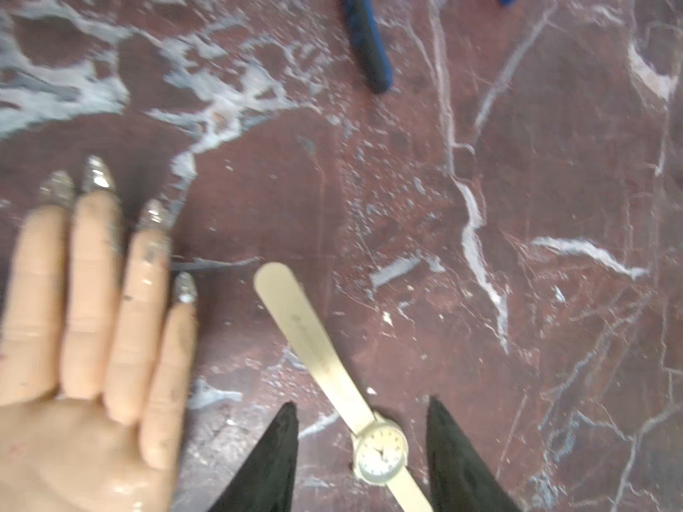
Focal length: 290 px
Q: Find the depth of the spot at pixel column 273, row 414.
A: 156 mm.
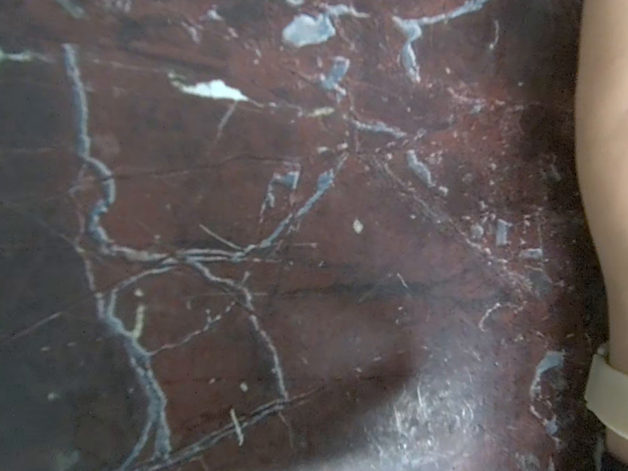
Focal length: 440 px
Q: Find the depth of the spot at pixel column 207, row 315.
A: 113 mm.
